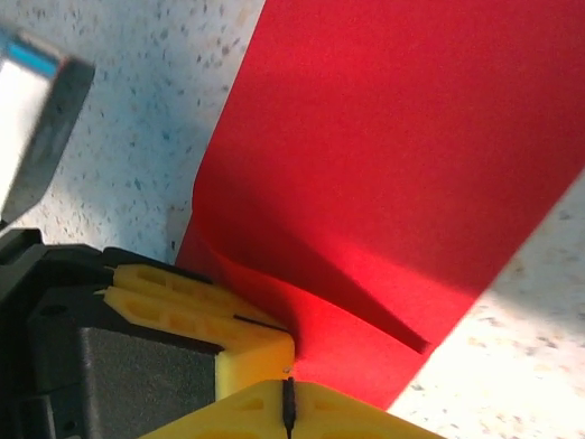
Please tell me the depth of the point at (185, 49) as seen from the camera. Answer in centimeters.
15.3 cm
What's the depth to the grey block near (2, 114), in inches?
3.5 in
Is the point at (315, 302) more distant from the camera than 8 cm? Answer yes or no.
yes
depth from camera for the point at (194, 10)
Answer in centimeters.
14.8 cm
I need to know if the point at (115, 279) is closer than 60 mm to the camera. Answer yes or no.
no
